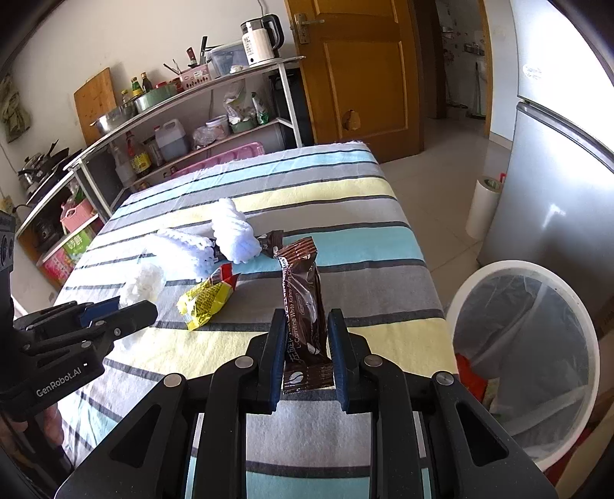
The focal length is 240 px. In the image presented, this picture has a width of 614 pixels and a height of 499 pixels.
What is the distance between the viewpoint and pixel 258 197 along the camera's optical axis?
306 mm

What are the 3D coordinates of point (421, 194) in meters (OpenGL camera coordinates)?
(0.604, 0.332, -1.089)

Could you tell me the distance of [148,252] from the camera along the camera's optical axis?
0.900ft

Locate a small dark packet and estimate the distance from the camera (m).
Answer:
(273, 241), 0.217 m

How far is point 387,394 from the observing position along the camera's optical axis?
0.06 metres

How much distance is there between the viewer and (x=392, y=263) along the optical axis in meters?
0.19

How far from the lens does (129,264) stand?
0.27 m

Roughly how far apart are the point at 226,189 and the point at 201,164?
918mm

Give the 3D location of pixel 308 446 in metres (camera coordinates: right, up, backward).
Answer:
(0.002, -0.109, -0.105)

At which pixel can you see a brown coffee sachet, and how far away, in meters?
[303,303], 0.119 meters

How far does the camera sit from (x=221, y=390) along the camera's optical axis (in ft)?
0.20

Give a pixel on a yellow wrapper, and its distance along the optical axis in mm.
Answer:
(205, 301), 172 mm

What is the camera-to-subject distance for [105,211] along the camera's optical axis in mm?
818

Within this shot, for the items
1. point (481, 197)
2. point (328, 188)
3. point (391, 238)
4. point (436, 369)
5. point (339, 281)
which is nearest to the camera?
point (436, 369)

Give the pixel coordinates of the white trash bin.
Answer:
(587, 330)

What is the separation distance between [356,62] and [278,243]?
4.120ft

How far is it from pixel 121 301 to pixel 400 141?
1.60m

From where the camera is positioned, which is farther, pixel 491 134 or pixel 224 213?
pixel 491 134

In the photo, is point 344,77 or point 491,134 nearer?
point 344,77

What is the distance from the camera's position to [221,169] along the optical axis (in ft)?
1.36

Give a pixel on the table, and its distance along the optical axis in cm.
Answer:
(345,192), 27.6 cm

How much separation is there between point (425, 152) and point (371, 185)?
1554 mm
